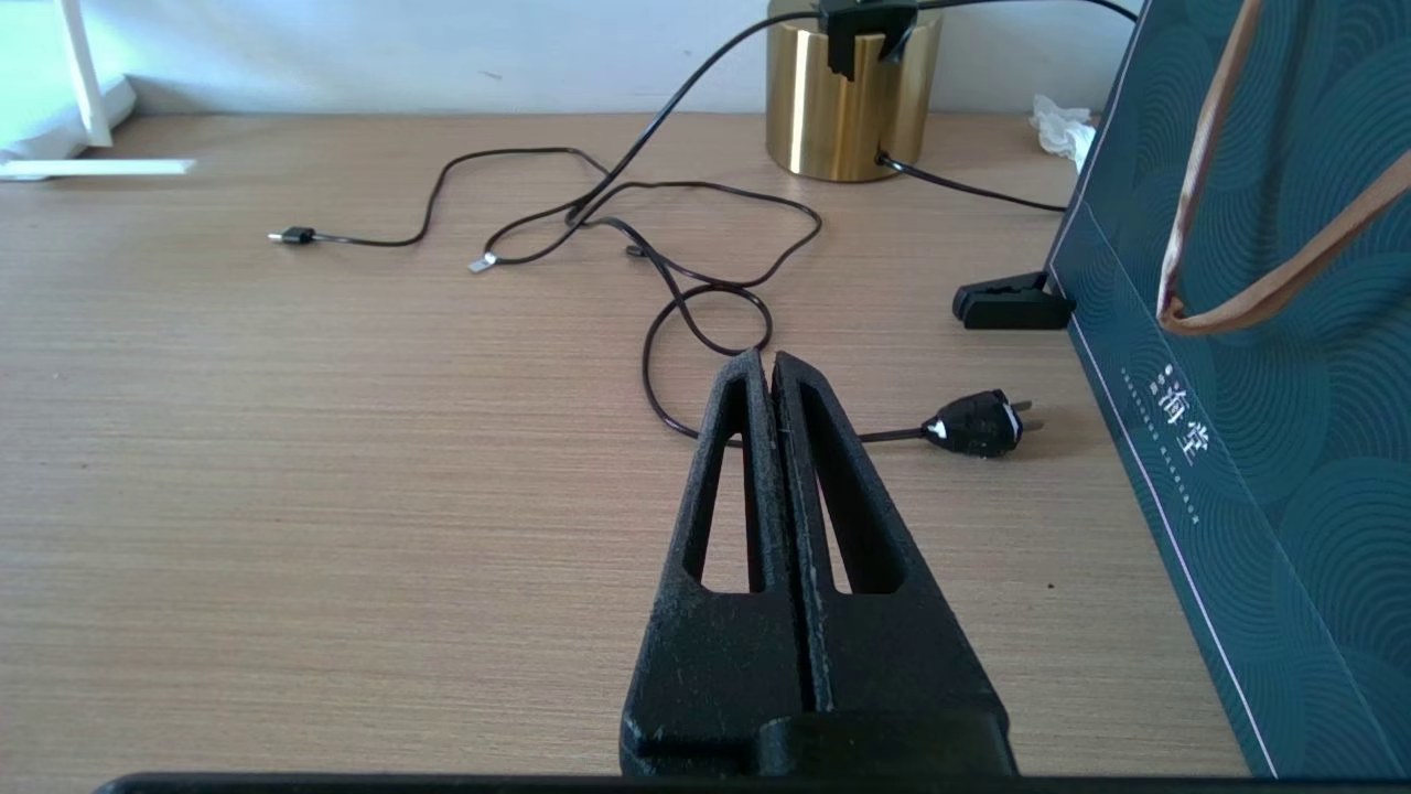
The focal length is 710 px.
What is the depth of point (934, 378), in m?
0.38
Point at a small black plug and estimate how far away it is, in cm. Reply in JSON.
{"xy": [977, 426], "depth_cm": 33.5}
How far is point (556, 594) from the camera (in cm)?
30.1
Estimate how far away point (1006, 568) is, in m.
0.31
